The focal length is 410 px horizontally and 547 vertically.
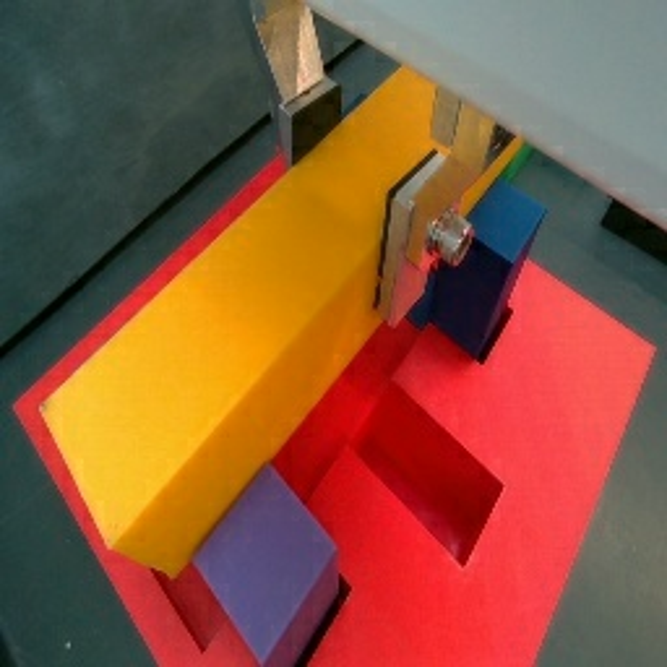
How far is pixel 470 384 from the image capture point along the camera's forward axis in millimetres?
199

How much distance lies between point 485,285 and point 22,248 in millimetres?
298

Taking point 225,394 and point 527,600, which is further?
point 527,600

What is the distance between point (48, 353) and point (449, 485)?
10.65 inches

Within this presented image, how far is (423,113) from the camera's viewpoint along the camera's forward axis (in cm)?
14.3

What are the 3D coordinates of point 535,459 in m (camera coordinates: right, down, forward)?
(0.094, 0.042, 0.182)

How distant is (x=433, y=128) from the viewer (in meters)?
0.109

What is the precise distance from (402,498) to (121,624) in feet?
0.504

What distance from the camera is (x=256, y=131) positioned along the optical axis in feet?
1.244

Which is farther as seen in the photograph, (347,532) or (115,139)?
(115,139)

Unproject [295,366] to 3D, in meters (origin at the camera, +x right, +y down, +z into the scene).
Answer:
(-0.008, 0.006, 0.113)

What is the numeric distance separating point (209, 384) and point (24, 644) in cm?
19.4

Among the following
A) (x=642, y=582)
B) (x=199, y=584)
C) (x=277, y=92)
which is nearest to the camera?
(x=277, y=92)

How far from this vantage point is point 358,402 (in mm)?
209

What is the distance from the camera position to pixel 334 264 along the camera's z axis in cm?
11.6

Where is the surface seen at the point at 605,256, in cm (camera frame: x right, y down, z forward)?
(20.9, -4.5, 30.1)

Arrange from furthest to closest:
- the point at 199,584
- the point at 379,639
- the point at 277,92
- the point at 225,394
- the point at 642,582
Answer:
the point at 642,582, the point at 199,584, the point at 379,639, the point at 277,92, the point at 225,394

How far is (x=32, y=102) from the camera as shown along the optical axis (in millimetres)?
279

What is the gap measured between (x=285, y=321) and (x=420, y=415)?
111 mm

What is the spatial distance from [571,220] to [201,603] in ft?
1.064

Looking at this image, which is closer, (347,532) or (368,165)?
(368,165)

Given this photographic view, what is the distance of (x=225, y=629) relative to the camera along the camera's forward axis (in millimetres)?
157

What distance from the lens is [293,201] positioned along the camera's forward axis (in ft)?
0.412
